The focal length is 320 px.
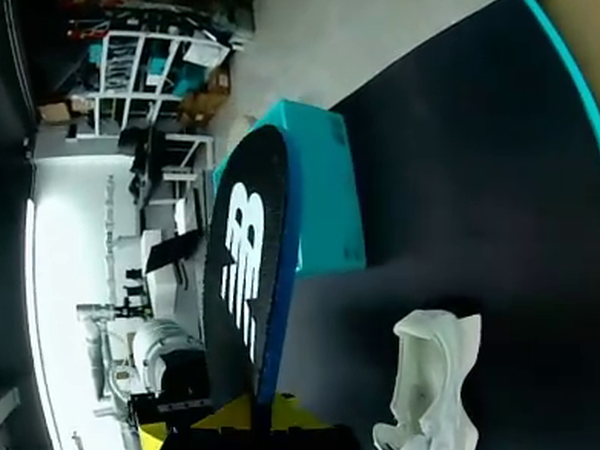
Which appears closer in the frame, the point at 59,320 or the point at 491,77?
the point at 491,77

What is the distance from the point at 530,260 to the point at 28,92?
4.966m

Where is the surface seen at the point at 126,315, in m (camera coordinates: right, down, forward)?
(-0.937, 0.470, 1.515)

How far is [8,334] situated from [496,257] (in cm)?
512.2

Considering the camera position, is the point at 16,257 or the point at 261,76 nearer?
the point at 261,76

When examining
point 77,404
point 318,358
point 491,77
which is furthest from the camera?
point 77,404

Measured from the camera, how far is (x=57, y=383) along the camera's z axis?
10.194 ft

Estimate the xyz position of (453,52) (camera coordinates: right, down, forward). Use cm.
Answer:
(23.3, -26.4, 39.6)

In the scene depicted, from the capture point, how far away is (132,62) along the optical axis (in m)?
2.832

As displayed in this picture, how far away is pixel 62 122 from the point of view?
12.510ft

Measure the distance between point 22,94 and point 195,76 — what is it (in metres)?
2.509

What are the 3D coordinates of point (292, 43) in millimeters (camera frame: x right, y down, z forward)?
(-21, -1407, 2216)

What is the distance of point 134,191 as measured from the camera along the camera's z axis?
13.118 feet

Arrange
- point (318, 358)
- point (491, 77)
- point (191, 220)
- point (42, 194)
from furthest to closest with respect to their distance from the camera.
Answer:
point (42, 194) → point (191, 220) → point (318, 358) → point (491, 77)

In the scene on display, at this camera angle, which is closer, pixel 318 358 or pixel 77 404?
pixel 318 358

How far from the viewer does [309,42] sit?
203.0 cm

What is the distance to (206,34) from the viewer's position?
2.767 meters

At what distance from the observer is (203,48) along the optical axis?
2.924 meters

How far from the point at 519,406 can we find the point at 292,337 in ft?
1.818

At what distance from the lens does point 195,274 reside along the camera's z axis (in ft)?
4.934

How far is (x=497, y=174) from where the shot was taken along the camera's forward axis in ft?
1.168

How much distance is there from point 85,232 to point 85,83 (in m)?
2.053

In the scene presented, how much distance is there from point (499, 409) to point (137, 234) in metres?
4.387
